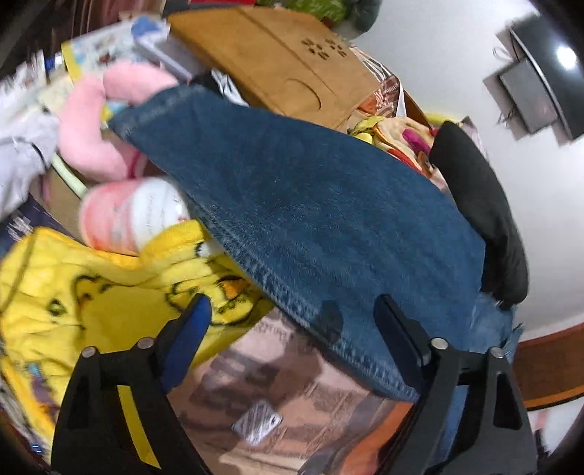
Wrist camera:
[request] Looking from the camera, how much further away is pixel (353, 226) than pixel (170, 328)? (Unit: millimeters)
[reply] 82 mm
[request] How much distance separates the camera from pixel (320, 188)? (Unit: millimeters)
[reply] 165 mm
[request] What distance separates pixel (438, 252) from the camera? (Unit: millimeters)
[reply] 162 mm
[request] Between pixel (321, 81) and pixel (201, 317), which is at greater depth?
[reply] Pixel (321, 81)
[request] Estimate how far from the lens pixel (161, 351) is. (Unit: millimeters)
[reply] 61 mm
